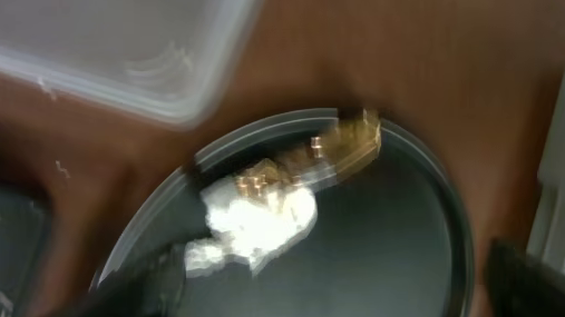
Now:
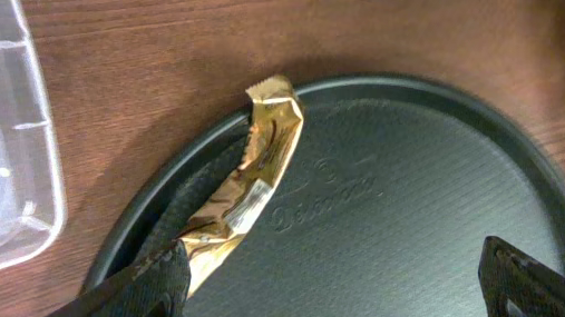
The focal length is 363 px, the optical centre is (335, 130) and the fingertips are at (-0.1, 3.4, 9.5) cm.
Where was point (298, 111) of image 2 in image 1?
[376, 139]
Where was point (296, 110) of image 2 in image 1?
[376, 138]
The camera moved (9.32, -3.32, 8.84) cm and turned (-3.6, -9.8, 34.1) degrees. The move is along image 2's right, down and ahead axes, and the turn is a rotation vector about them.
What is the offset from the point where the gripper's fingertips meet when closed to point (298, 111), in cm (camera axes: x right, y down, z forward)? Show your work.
Same point in image 1: (376, 139)
Lens distortion: small
With the camera's turn undone = (376, 139) rotated by (3.6, 9.8, -34.1) degrees = (428, 74)
Shift in x = 428 − 298 = 130 px
Pixels from centre = 428 − 335 = 93 px
Depth = (focal length × move right − pixels from centre × move ahead) ÷ shift = (363 × 9.32 − 93 × 8.84) ÷ 130 = (3383.16 − 822.12) ÷ 130 = 2561.04 ÷ 130 = 19.7 cm
Right of the camera = (x − centre x) × depth ÷ focal length = (298 − 335) × 19.7 ÷ 363 = -2.0 cm
Down from the camera = (y − centre y) × depth ÷ focal length = (111 − 130) × 19.7 ÷ 363 = -1.0 cm
Offset = (right, down, depth) − fingertips = (-2.0, -1.0, 19.7) − (-0.1, 3.4, 9.5) = (-1.9, -4.4, 10.2) cm
Between the fingers? no
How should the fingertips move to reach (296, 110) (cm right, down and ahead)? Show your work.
Same point in image 1: (376, 138)
Lens distortion: small
With the camera's turn undone = (376, 138) rotated by (3.6, 9.8, -34.1) degrees = (428, 73)
Shift in x = 428 − 296 = 132 px
Pixels from centre = 428 − 335 = 93 px
Depth = (focal length × move right − pixels from centre × move ahead) ÷ shift = (363 × 9.32 − 93 × 8.84) ÷ 132 = (3383.16 − 822.12) ÷ 132 = 2561.04 ÷ 132 = 19.4 cm
Right of the camera = (x − centre x) × depth ÷ focal length = (296 − 335) × 19.4 ÷ 363 = -2.1 cm
Down from the camera = (y − centre y) × depth ÷ focal length = (110 − 130) × 19.4 ÷ 363 = -1.1 cm
Offset = (right, down, depth) − fingertips = (-2.1, -1.1, 19.4) − (-0.1, 3.4, 9.5) = (-2.0, -4.5, 9.9) cm
Between the fingers? no
